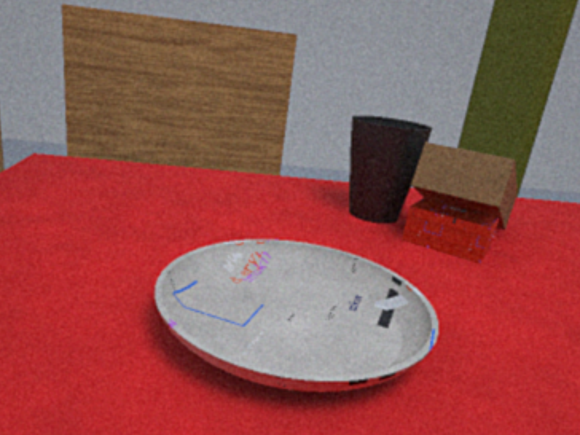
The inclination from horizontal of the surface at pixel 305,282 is 0 degrees.
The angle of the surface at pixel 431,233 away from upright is 0 degrees.
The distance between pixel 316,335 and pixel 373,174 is 11 inches.
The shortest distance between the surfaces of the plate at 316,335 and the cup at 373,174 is 7 inches.
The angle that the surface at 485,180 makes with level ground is 68 degrees.
